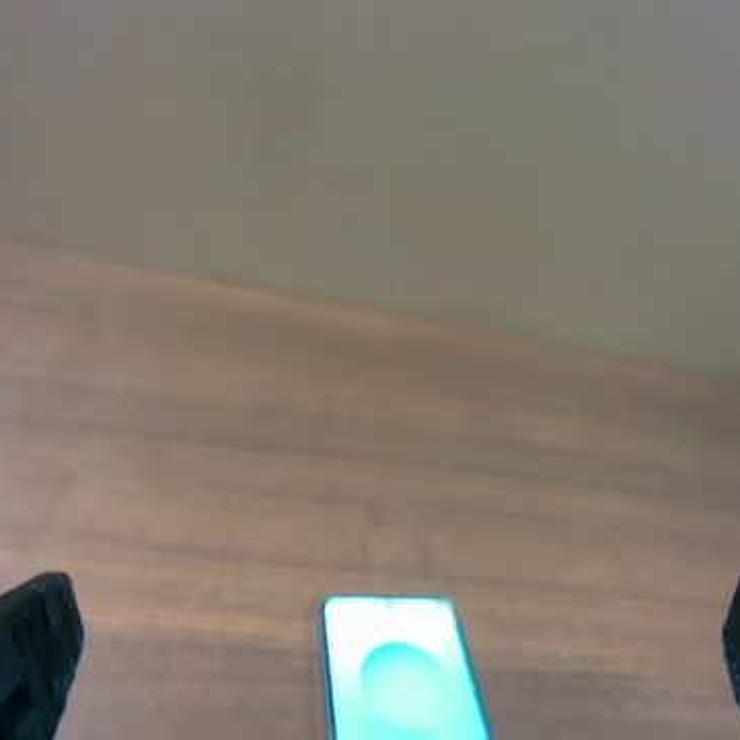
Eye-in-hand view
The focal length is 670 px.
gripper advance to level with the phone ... 14 centimeters
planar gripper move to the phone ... Left: 0 centimeters and down: 18 centimeters
